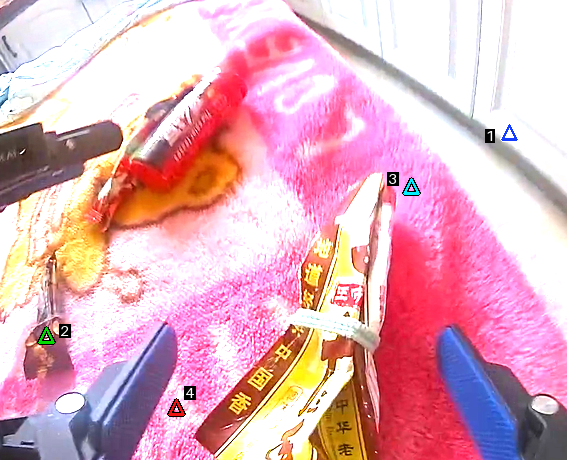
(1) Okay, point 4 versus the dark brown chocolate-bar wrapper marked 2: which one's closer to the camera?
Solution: point 4
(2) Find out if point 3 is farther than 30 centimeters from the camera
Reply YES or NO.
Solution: NO
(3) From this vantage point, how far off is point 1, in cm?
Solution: 71.1 centimeters
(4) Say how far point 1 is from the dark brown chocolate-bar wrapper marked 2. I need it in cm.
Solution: 89.9 centimeters
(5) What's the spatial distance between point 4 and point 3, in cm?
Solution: 14.2 centimeters
